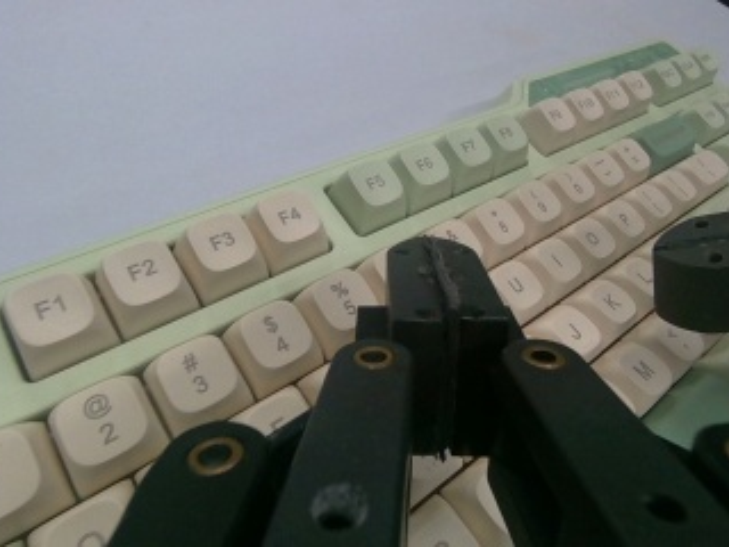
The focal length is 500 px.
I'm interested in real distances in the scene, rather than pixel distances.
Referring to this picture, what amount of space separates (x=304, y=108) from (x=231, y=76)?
0.04m

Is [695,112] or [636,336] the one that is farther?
[695,112]

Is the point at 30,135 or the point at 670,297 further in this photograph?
the point at 30,135

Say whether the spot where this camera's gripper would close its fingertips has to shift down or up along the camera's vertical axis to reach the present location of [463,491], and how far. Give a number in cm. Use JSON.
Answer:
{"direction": "down", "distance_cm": 4.5}

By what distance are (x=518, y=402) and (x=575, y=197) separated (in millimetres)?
115

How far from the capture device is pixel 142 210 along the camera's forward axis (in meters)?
0.17

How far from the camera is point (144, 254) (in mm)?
113

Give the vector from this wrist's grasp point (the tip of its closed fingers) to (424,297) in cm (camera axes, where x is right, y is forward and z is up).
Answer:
(-0.2, -2.8, -0.2)

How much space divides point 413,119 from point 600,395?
187 millimetres

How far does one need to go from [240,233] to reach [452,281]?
5.9 centimetres

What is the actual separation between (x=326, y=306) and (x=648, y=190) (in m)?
0.13

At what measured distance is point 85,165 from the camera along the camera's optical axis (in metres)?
0.18

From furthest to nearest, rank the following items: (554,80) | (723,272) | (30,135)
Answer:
(554,80) → (30,135) → (723,272)

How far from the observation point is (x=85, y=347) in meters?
0.10

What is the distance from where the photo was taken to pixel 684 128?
0.20 meters

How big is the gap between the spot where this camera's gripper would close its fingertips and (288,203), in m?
0.04

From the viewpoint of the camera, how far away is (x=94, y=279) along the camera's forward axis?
0.367 feet

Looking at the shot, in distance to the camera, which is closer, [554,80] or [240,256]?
[240,256]

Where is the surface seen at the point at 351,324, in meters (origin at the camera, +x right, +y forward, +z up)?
(-0.003, 0.118, -0.012)

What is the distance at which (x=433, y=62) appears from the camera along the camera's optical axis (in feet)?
0.86

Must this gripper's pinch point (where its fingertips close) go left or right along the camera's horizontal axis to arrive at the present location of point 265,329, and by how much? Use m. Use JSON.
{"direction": "left", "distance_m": 0.035}

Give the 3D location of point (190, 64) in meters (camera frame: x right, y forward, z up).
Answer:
(-0.077, 0.221, 0.093)

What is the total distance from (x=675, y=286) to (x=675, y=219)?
86mm

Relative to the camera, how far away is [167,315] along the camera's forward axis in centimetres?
11.3

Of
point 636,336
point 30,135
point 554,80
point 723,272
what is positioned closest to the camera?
point 723,272

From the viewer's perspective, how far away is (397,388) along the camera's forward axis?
6.6 cm

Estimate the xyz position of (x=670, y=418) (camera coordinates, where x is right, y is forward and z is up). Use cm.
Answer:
(8.1, 12.8, -3.8)
